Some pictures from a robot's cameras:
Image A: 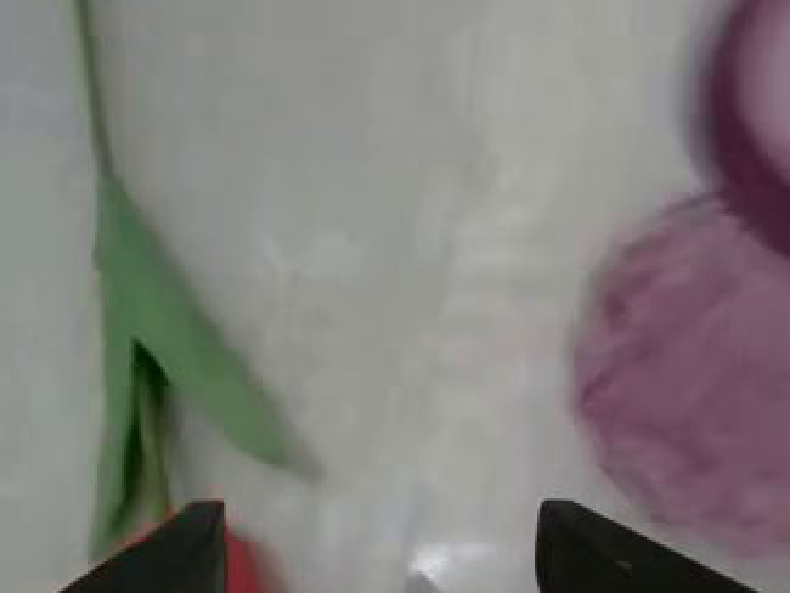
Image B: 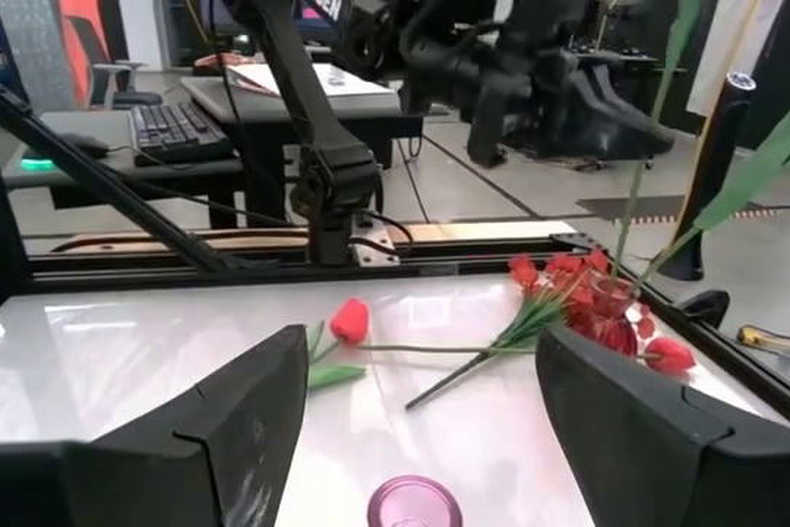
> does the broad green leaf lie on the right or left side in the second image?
Right
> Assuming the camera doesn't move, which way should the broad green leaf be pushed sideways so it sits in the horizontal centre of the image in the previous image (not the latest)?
Right
